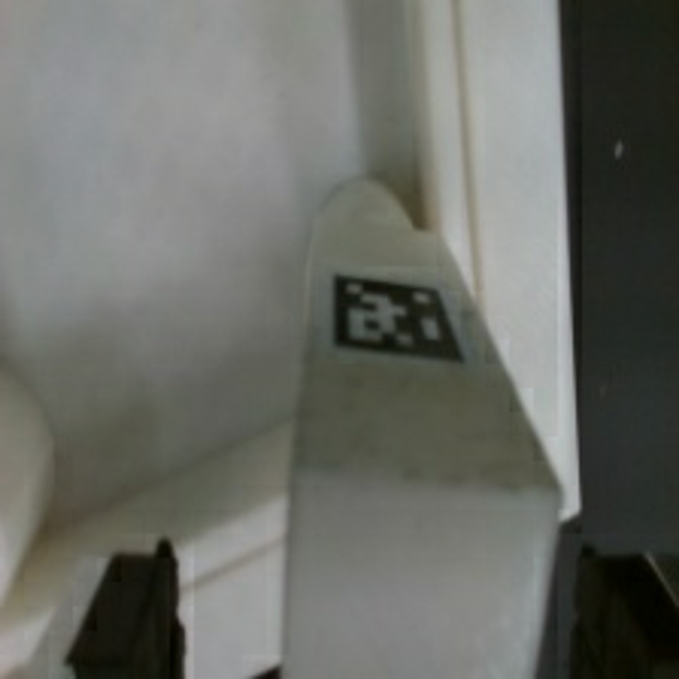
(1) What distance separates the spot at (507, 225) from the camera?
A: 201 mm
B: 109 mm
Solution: B
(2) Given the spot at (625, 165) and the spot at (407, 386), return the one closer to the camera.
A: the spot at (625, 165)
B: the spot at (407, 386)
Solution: B
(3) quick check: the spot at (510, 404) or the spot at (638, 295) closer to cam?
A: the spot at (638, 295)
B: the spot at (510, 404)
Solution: B
